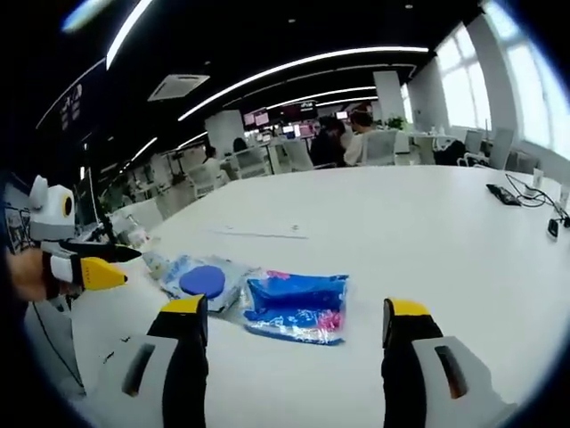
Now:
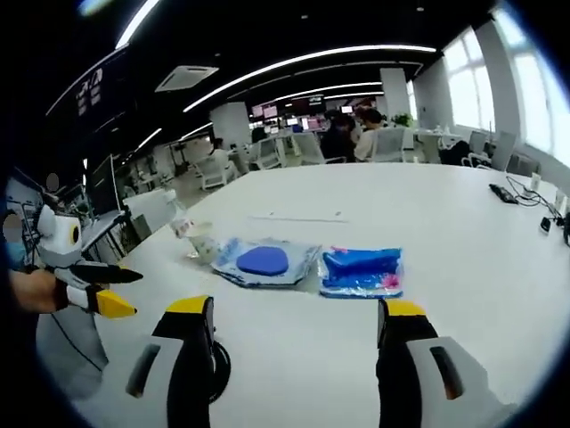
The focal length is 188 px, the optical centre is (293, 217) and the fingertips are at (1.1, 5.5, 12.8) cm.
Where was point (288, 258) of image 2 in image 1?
[225, 279]
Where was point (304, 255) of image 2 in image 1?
[240, 278]
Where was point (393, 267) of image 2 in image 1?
[336, 303]
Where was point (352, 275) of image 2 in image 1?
[284, 308]
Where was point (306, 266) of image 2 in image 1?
[233, 292]
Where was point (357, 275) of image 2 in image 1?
[290, 310]
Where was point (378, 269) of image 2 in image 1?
[318, 304]
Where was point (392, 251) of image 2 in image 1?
[337, 281]
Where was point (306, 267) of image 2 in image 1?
[233, 293]
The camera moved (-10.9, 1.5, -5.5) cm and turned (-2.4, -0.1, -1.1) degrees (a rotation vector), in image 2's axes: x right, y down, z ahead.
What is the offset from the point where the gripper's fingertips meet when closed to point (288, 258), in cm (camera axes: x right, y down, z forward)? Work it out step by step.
Match in image 1: (225, 279)
Lens distortion: too large to triangulate
Depth ≈ 35.4 cm
Right of the camera = (x - centre x) · depth / focal length = (288 - 293) · 35.4 / 188 = -0.9 cm
Down from the camera = (y - centre y) · depth / focal length = (258 - 217) · 35.4 / 188 = 7.7 cm
From the fingertips = (right, down, depth) - fingertips = (-0.9, 7.7, 35.4) - (1.1, 5.5, 12.8) = (-2.0, 2.2, 22.6) cm
Between the fingers? no
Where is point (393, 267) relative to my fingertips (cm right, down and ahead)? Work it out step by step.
Match in image 1: (336, 303)
Lens distortion: too large to triangulate
Depth ≈ 26.0 cm
Right of the camera ≈ 15.8 cm
Down from the camera ≈ 8.0 cm
From the fingertips = (right, down, depth) - fingertips = (15.8, 8.0, 26.0) - (1.1, 5.5, 12.8) = (14.7, 2.5, 13.2) cm
Between the fingers? no
